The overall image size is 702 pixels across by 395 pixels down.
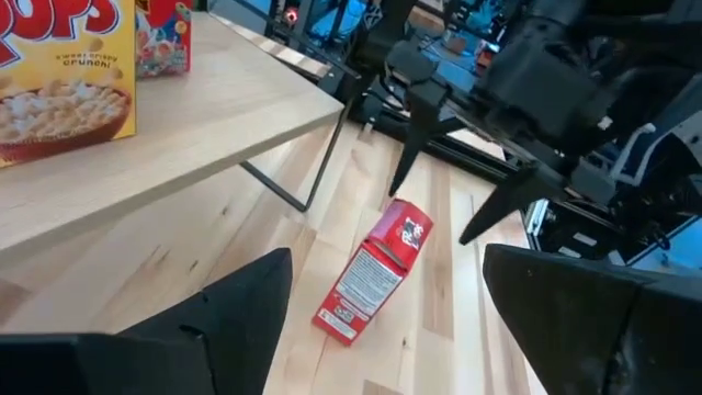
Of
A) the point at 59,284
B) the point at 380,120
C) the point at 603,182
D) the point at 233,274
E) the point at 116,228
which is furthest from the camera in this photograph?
the point at 380,120

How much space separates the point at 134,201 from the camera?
184 millimetres

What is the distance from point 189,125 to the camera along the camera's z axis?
236 mm

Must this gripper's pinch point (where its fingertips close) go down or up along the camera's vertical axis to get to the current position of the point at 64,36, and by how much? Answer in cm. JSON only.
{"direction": "up", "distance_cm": 9.1}

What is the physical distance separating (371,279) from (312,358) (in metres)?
0.098

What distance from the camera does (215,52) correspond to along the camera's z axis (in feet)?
1.072

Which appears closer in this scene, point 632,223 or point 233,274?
point 233,274

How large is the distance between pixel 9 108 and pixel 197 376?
171 mm

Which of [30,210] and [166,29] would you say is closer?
[30,210]

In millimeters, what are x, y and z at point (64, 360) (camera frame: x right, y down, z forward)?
(-30, 16, 36)

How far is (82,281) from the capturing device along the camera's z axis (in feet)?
0.924

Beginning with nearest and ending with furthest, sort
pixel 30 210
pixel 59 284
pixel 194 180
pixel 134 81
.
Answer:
pixel 30 210 < pixel 134 81 < pixel 194 180 < pixel 59 284

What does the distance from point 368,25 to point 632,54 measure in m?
0.404

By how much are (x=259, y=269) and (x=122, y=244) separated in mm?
295

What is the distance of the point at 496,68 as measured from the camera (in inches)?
9.44

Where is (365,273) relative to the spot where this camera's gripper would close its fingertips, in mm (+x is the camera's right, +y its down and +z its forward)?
(-1, 36, 159)

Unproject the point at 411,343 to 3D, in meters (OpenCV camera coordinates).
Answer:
(0.057, 0.142, 0.353)

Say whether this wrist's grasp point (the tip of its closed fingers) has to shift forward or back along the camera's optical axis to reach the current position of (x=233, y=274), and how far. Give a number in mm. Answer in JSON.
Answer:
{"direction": "back", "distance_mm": 25}

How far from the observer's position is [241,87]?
0.978 ft

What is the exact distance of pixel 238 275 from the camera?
8.3 cm

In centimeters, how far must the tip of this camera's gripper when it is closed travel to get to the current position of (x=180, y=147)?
16.8

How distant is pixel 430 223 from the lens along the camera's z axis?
0.300 m

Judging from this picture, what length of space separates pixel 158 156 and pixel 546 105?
238 mm

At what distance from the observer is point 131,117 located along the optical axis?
202mm

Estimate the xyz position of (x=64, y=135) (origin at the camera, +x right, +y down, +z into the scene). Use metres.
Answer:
(-0.145, -0.033, 0.176)

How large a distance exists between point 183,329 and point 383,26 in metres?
0.562

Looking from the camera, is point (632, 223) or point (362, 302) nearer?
point (362, 302)
